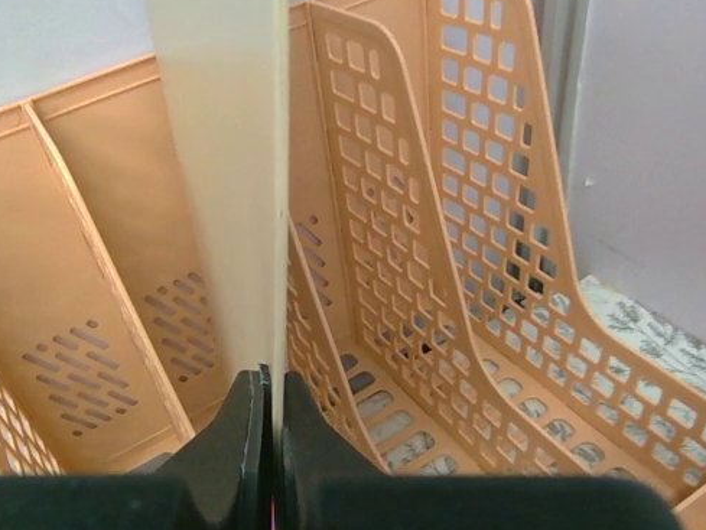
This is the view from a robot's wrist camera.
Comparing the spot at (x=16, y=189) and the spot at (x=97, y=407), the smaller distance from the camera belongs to the spot at (x=16, y=189).
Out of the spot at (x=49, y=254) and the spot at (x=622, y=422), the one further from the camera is the spot at (x=622, y=422).
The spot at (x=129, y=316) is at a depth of 26.2 centimeters.
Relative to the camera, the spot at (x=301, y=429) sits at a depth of 9.9 centimeters.
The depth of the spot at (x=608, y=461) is 40.9 centimeters.
